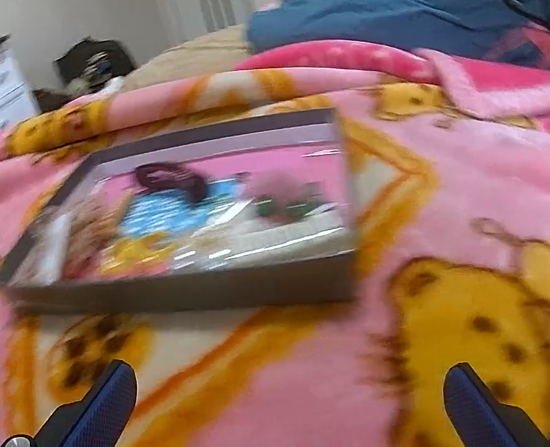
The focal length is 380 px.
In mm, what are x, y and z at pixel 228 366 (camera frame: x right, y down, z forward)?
(-27, 81, 206)

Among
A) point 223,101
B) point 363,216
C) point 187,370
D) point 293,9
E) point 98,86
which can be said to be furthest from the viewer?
point 98,86

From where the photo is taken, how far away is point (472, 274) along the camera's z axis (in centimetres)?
21.9

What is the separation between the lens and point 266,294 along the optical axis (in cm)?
23.4

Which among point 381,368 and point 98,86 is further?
point 98,86

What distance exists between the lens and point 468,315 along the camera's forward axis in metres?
0.20

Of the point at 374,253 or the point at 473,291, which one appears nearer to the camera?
the point at 473,291

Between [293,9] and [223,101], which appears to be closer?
[223,101]

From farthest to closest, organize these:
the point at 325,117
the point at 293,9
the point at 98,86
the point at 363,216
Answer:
the point at 98,86 > the point at 293,9 > the point at 325,117 > the point at 363,216

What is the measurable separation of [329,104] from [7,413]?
0.46m

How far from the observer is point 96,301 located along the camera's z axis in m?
0.25

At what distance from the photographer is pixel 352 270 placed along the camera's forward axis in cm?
21.8

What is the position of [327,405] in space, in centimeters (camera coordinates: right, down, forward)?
(2.6, 9.1, 17.5)

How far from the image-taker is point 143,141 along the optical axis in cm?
42.5

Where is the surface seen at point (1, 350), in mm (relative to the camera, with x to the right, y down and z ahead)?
(-231, 99, 245)

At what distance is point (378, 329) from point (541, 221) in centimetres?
15.9

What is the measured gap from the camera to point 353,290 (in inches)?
8.97

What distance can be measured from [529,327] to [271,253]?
0.16 metres

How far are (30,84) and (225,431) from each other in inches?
89.76

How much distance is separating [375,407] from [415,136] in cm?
28.9

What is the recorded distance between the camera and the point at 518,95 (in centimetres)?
38.8

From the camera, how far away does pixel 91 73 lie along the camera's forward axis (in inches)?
73.90

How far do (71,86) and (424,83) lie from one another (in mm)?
2011
